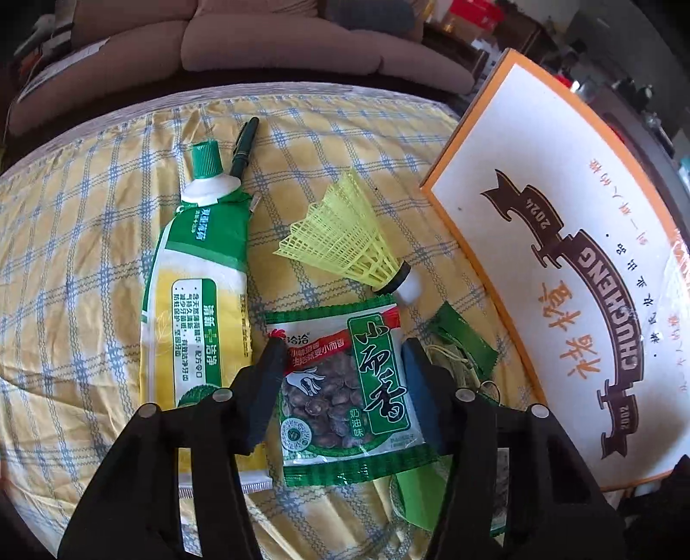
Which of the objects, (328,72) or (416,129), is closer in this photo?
(416,129)

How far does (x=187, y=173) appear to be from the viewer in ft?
0.491

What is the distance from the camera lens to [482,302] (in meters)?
0.178

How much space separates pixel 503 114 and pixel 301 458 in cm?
23.3

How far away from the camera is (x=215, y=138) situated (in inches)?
6.75

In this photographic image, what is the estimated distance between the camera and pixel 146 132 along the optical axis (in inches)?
6.10

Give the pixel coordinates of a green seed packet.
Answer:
(345, 388)

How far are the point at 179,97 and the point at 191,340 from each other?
10.69 inches

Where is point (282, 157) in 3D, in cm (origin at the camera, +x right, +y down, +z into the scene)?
(-4.6, -9.4, 18.7)

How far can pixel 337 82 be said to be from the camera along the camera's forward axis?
688mm

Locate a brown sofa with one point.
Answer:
(259, 48)

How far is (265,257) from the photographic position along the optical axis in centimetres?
14.4

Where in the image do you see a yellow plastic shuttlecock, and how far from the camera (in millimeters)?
(349, 233), 121 millimeters

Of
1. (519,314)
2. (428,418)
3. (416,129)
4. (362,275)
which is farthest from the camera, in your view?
(416,129)

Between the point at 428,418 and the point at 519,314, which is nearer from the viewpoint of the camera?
the point at 428,418

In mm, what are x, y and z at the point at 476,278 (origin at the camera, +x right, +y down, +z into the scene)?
(104, 0, 188)

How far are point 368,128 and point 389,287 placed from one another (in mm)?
192

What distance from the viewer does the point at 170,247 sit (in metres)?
0.114

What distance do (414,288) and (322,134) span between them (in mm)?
165

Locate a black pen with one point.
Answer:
[246, 147]

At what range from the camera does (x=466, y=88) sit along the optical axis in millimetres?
936
